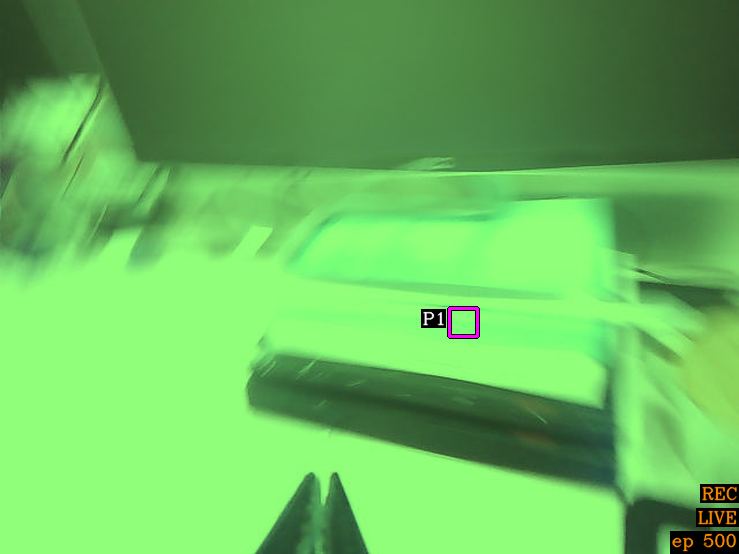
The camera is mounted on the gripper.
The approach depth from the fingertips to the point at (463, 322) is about 24.6 centimeters.
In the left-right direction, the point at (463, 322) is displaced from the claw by 6.7 centimeters to the right.
